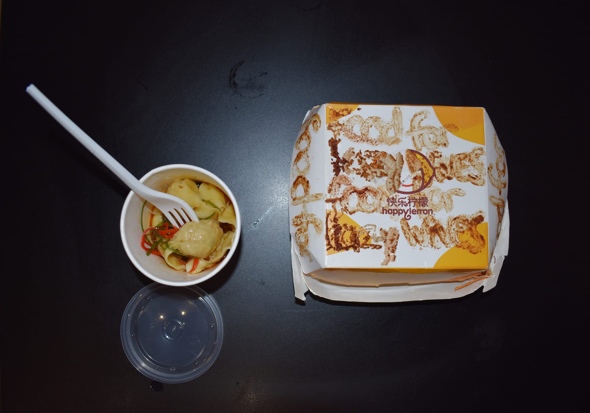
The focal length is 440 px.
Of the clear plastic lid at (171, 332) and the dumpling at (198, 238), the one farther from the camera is the clear plastic lid.
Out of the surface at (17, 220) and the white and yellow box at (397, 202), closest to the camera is the white and yellow box at (397, 202).
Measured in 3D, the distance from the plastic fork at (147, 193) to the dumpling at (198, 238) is 2.1 in.
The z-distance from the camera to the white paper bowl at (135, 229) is 14.7 in.
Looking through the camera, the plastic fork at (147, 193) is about 14.0 in away.
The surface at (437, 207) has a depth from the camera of 14.2 in.
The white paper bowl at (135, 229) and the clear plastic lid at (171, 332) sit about 5.5 in from each other.
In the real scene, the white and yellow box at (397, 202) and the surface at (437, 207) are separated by 1.3 in, point to point.
